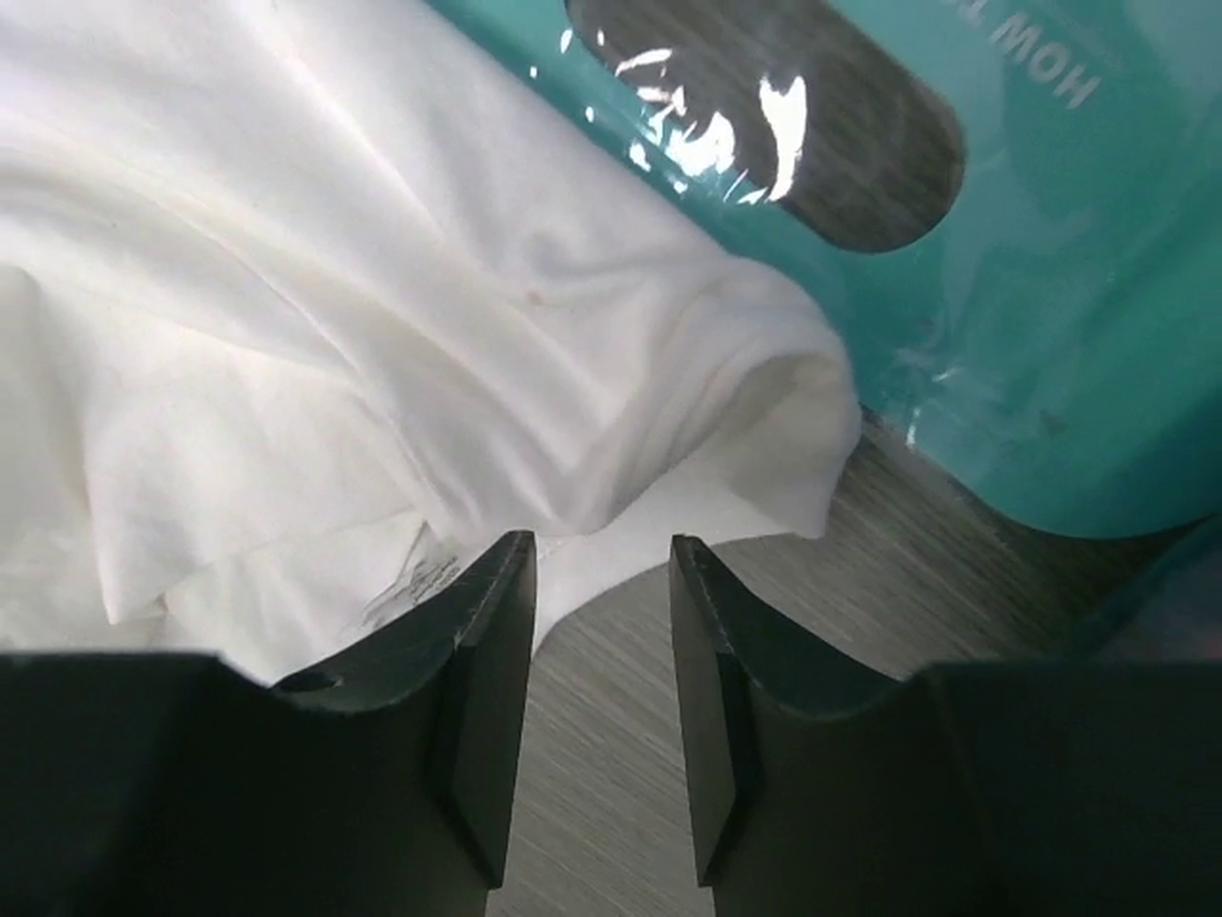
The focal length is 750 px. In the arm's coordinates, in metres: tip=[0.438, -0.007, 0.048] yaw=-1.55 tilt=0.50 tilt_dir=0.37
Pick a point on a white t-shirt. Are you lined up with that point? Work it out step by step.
White t-shirt: at (346, 323)
Where the gripper would land: (608, 527)
Offset right in the image ≈ -0.055 m
Offset up in the image ≈ 0.040 m
Image right, in the arm's axes = (cos(yaw), sin(yaw)) = (cos(-1.55), sin(-1.55)) = (0.021, -1.000)
Image up, in the arm's axes = (-sin(yaw), cos(yaw)) = (1.000, 0.021)
Move = offset right × image right + offset up × image up = -0.055 × (0.021, -1.000) + 0.040 × (1.000, 0.021) = (0.039, 0.056) m
Goal = tip + move = (0.438, -0.007) + (0.039, 0.056) = (0.477, 0.049) m
Distance to move = √(0.039² + 0.056²) = 0.068 m
Lined up (within 0.02 m)? 0.068 ≥ 0.02, so no
